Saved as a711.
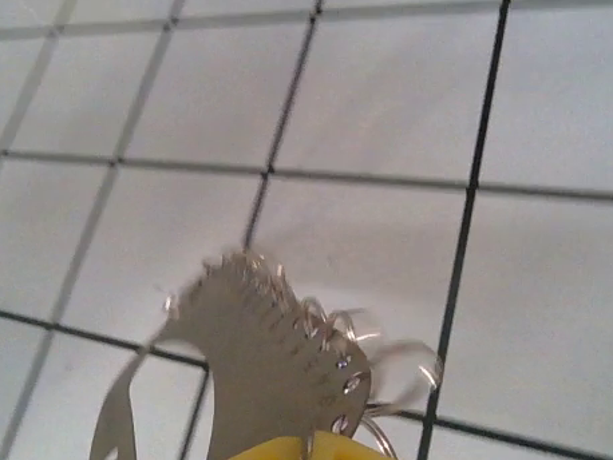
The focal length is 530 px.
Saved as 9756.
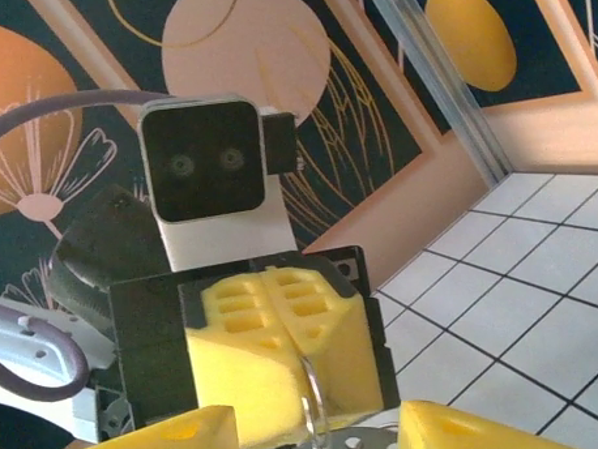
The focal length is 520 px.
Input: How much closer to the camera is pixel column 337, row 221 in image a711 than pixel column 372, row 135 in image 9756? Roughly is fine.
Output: 597 mm.
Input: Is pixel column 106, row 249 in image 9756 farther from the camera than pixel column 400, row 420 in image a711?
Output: Yes.
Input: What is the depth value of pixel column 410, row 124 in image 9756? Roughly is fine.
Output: 860 mm.
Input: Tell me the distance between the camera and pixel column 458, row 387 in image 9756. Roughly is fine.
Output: 522 mm.
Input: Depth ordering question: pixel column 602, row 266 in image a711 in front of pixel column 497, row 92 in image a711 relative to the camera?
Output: Yes.
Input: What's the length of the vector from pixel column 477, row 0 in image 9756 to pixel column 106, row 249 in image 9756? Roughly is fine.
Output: 634 mm.
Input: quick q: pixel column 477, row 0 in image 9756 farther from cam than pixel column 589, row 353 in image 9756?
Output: Yes.
